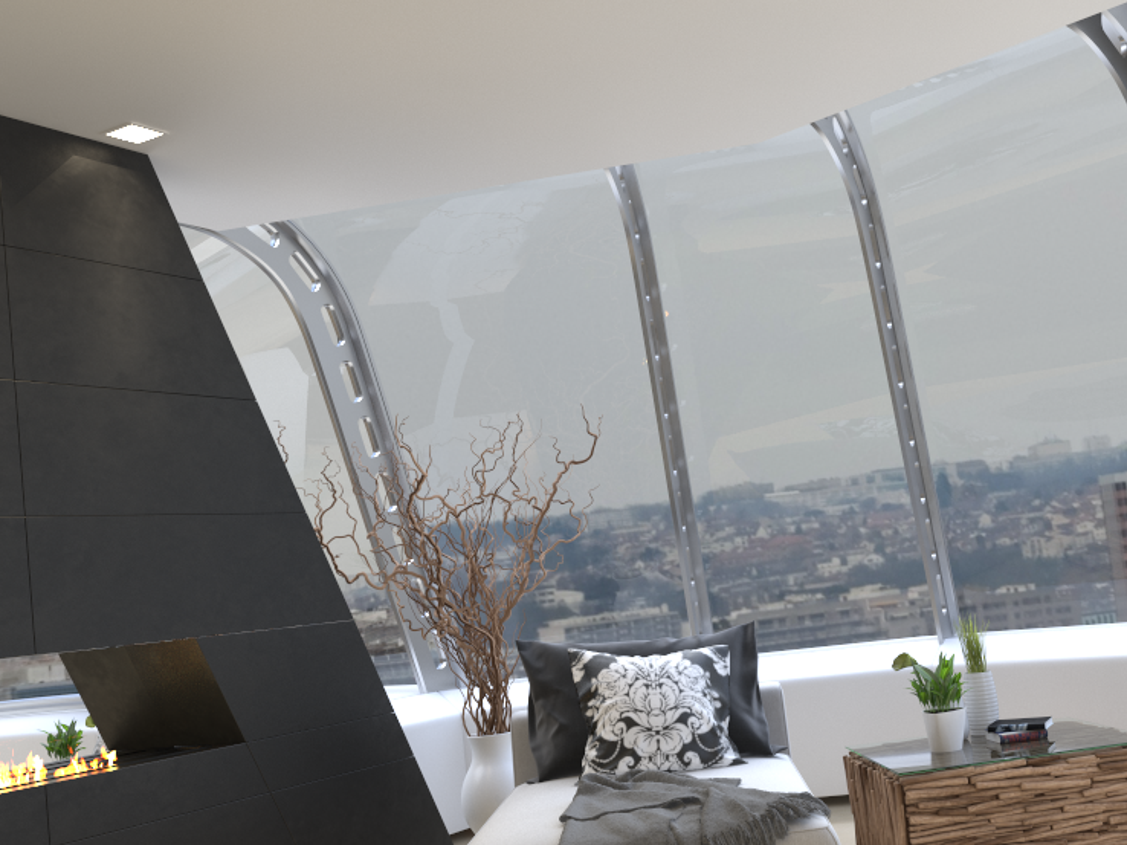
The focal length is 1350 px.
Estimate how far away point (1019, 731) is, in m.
5.168
